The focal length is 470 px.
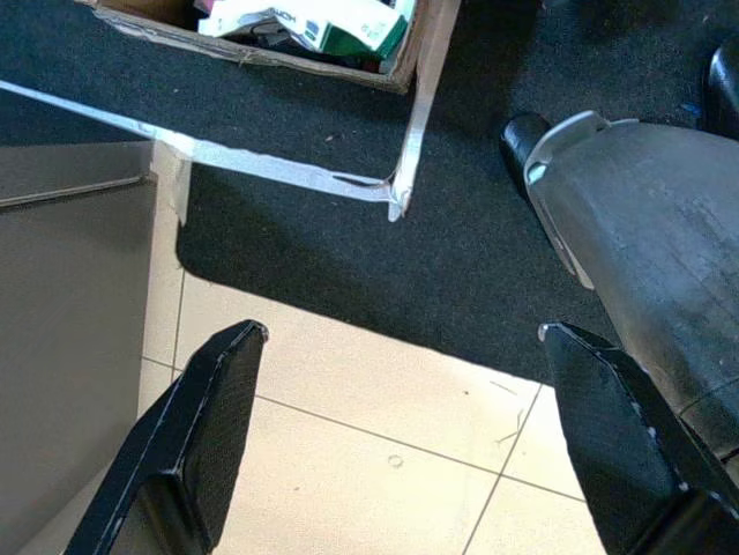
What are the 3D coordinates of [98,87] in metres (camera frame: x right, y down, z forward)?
(-0.381, -0.261, 0.651)

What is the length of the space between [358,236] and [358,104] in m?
0.173

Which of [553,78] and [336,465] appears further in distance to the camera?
[336,465]

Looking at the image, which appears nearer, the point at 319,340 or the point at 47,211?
the point at 47,211

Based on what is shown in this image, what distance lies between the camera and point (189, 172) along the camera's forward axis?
0.674 m

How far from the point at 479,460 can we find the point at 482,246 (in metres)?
0.356

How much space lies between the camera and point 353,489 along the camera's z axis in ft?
2.624

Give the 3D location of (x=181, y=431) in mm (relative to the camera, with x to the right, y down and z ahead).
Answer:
(-28, 23, 70)

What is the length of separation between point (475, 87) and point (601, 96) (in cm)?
14.6

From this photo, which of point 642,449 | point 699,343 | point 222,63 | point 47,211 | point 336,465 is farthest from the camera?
point 336,465

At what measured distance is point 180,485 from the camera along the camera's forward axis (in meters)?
0.066

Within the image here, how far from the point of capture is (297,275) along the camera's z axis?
692 mm

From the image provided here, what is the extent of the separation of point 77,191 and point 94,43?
0.247m

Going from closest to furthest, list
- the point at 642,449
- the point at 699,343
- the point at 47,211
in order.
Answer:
the point at 642,449, the point at 699,343, the point at 47,211

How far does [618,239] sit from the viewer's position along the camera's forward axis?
0.449 ft

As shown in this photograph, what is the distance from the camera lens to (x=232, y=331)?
0.101 m

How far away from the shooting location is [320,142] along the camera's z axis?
62.5 centimetres

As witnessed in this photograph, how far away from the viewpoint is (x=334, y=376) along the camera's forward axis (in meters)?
0.721

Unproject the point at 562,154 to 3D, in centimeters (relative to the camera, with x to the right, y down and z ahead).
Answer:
(9.2, -5.8, 22.6)

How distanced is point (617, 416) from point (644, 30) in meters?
0.596

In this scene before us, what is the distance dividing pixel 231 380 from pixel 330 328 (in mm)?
621

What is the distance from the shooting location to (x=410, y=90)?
1.923ft

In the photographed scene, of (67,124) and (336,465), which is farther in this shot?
(336,465)
